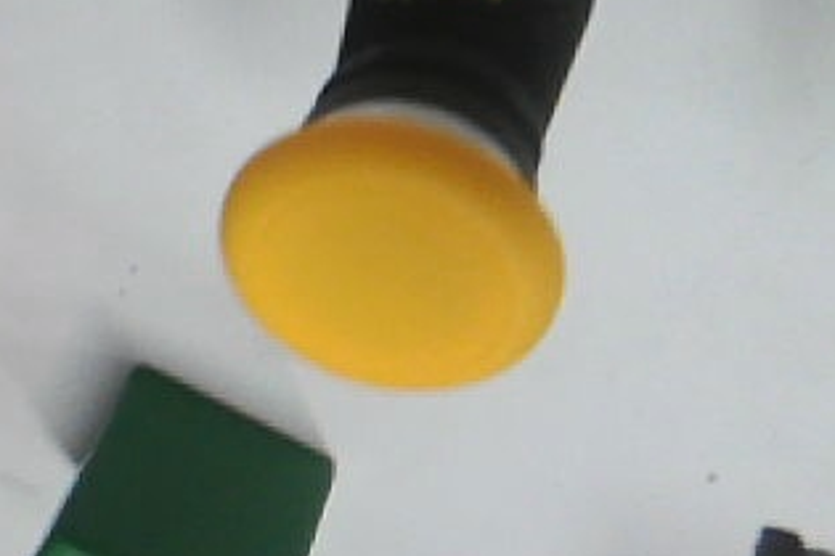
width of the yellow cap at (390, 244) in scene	3 cm
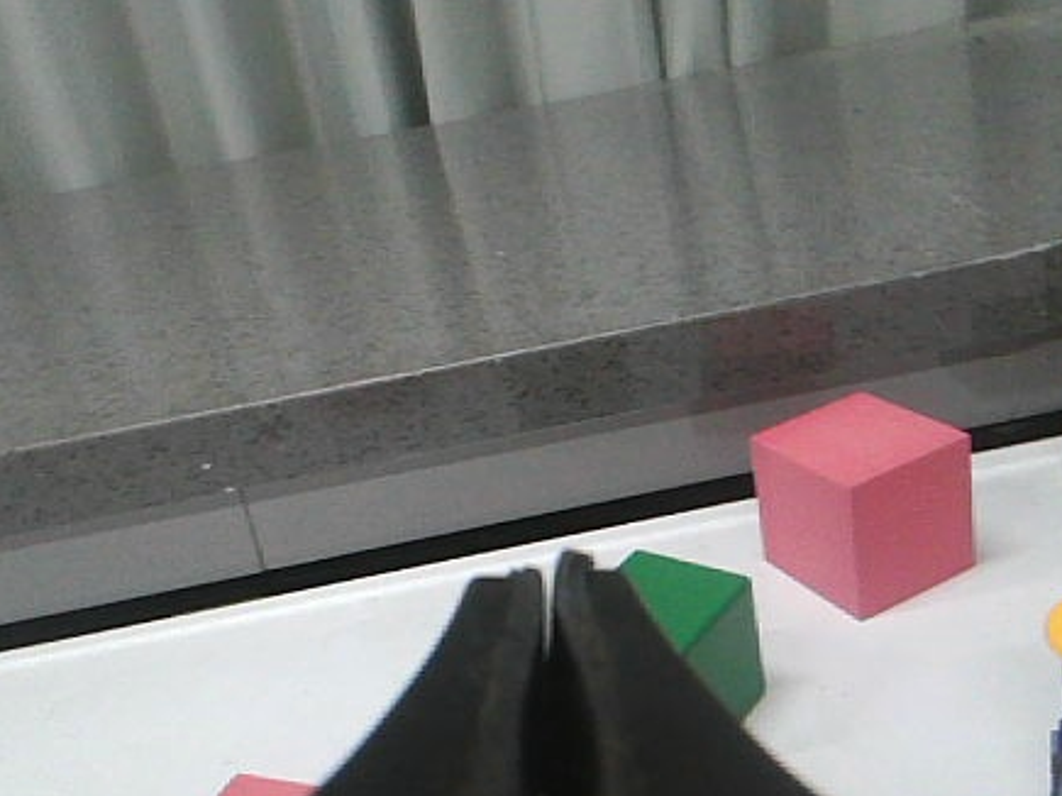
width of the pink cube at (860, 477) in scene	8 cm
